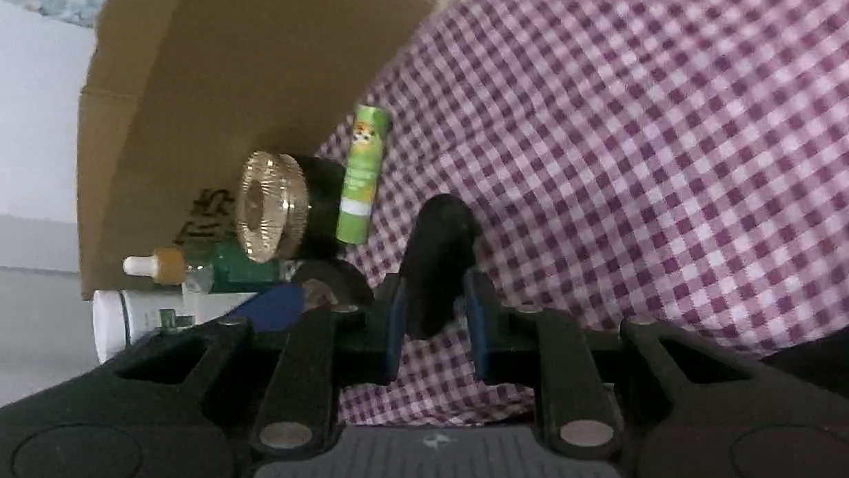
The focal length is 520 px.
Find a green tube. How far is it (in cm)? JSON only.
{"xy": [370, 126], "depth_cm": 22.6}
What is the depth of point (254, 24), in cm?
17.4
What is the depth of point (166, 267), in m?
0.235
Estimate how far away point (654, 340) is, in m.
0.078
